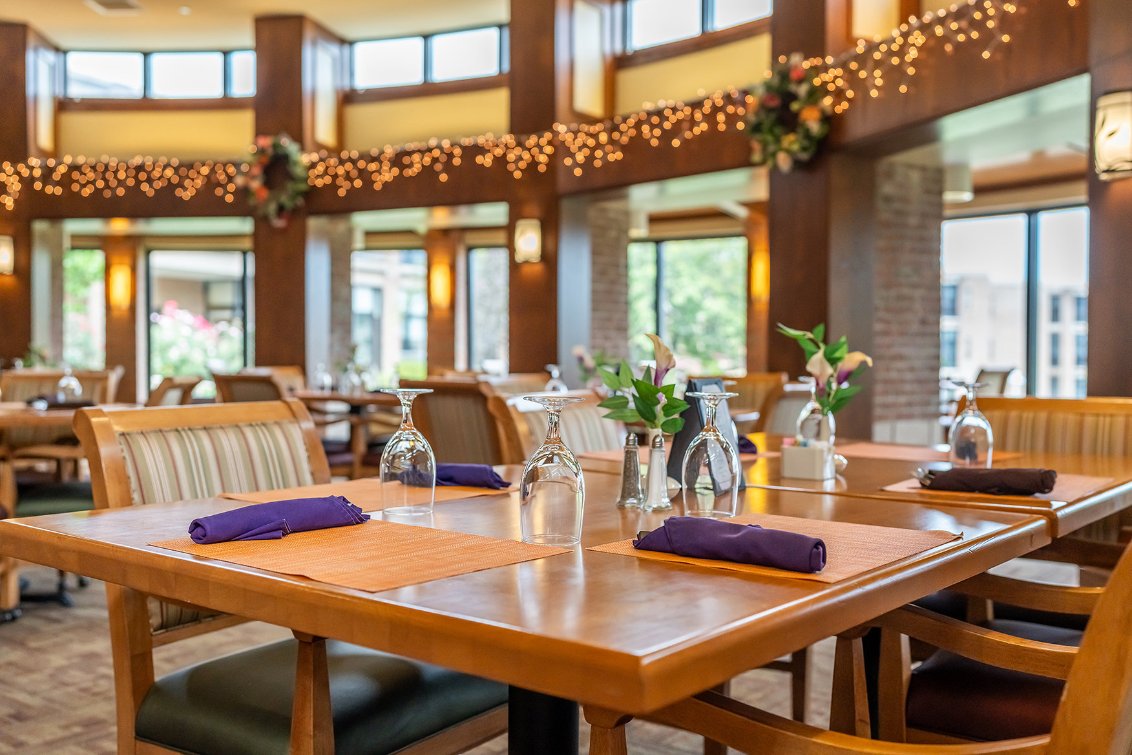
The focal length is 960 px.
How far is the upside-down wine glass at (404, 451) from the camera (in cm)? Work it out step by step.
Edge pixels: (408, 388), (408, 515)
Actual span ≈ 20.5 cm
Span in pixels = 515 − 388 = 127 px
Distance = focal length × actual span / span in pixels = 960 × 20.5 / 127 = 155.0 cm
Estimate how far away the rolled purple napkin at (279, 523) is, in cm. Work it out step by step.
Edge pixels: (189, 529), (361, 510)
Actual span ≈ 24.9 cm
Span in pixels = √((361 − 189)² + (529 − 510)²) = 173 px
Distance = focal length × actual span / span in pixels = 960 × 24.9 / 173 = 138.2 cm
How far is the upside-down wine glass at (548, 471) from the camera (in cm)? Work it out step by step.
Edge pixels: (552, 396), (552, 545)
Actual span ≈ 21.0 cm
Span in pixels = 545 − 396 = 149 px
Distance = focal length × actual span / span in pixels = 960 × 21.0 / 149 = 135.3 cm
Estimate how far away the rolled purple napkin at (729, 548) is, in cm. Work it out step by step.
Edge pixels: (638, 534), (826, 560)
Actual span ≈ 23.6 cm
Span in pixels = √((826 − 638)² + (560 − 534)²) = 190 px
Distance = focal length × actual span / span in pixels = 960 × 23.6 / 190 = 119.2 cm
